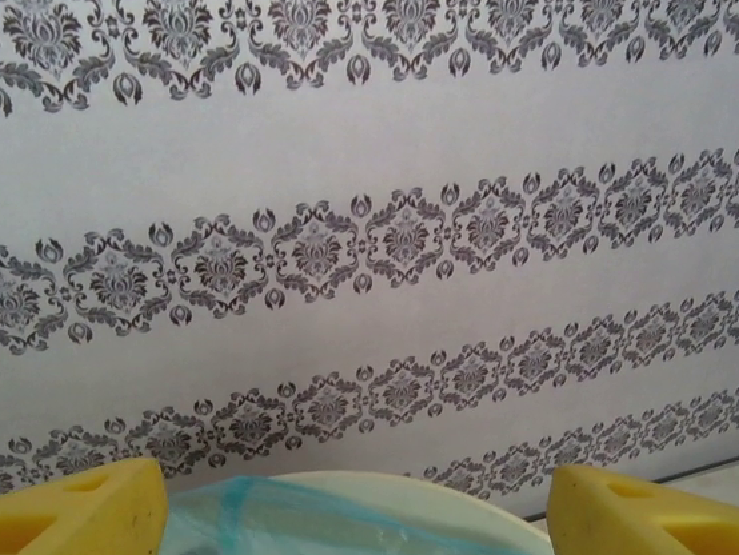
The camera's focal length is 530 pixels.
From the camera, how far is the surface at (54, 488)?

7.5 cm.

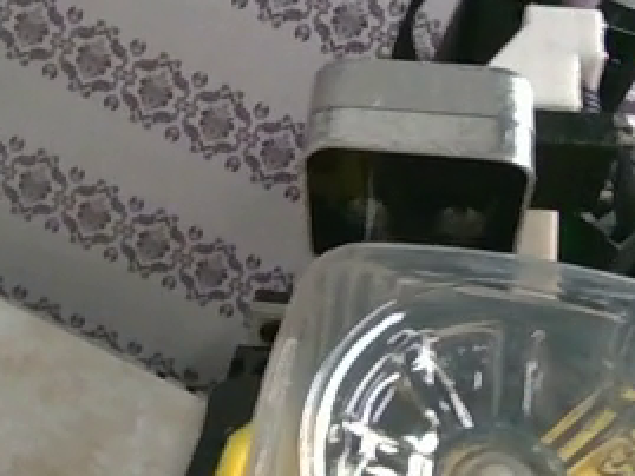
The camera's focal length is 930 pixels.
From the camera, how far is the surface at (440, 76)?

17.5 cm.

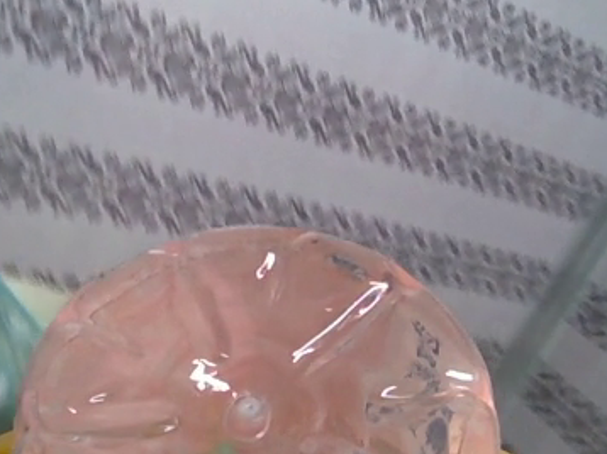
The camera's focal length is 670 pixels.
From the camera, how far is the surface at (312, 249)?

8.6 cm.

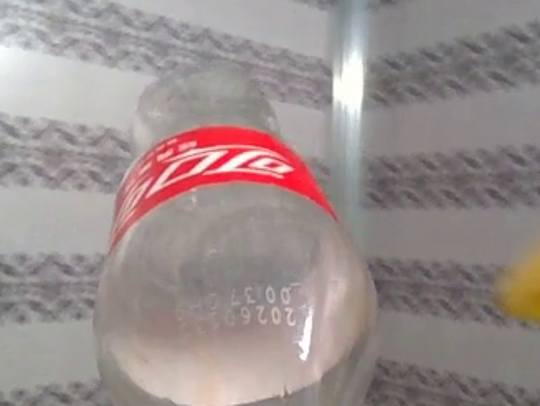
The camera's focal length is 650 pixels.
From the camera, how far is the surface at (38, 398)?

64.4 cm.

